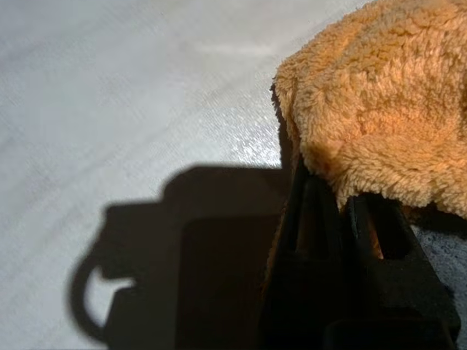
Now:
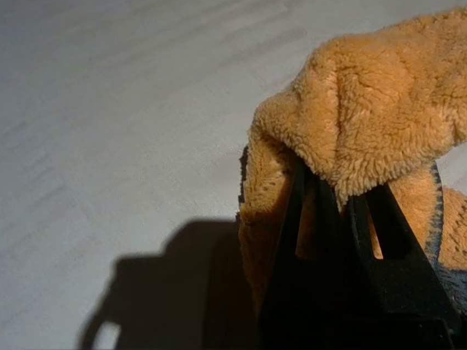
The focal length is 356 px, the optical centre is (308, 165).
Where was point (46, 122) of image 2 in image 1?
out of view
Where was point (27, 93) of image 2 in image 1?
out of view
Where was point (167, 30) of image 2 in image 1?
out of view
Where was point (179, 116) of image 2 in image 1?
out of view
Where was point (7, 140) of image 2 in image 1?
out of view
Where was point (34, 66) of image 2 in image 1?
out of view
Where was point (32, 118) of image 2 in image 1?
out of view
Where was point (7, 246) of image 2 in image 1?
out of view
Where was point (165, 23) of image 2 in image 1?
out of view
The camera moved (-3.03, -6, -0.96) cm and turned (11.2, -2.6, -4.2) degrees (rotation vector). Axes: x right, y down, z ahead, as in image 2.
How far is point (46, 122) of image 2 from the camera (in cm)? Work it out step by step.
Same point in image 1: out of view, so can't triangulate
Depth ~ 15.4 cm
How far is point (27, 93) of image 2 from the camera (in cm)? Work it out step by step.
Same point in image 1: out of view, so can't triangulate
Depth ~ 15.7 cm
